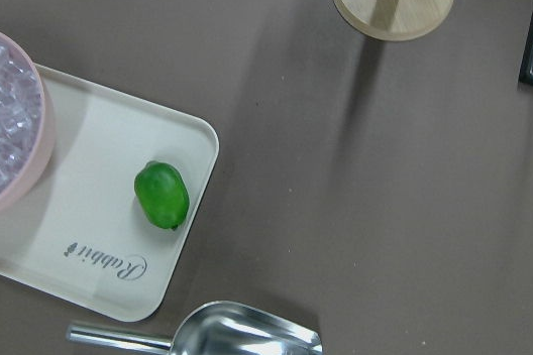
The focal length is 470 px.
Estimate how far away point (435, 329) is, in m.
0.472
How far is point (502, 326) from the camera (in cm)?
47.2
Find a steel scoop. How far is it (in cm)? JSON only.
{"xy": [229, 344], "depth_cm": 44.4}
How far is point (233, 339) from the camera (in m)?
0.445
